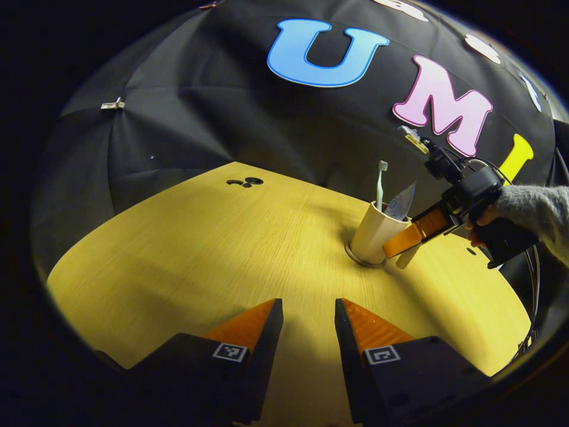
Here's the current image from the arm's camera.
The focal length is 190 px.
Question: What's the range from the camera to the point at (456, 147)?
[a] 0.82m
[b] 0.39m
[c] 1.73m
Answer: b

Question: What's the range from the camera to the beige cup at pixel (371, 237)?
[a] 0.51m
[b] 1.56m
[c] 0.89m
[d] 0.29m
Answer: d

Question: What's the range from the camera to the yellow wooden table at pixel (200, 261)?
[a] 0.37m
[b] 0.23m
Answer: b

Question: What's the range from the camera to the dark round coaster at pixel (358, 259)?
[a] 0.31m
[b] 0.16m
[c] 0.08m
Answer: a

Question: What's the range from the camera to the point at (360, 251)?
[a] 0.31m
[b] 0.21m
Answer: a

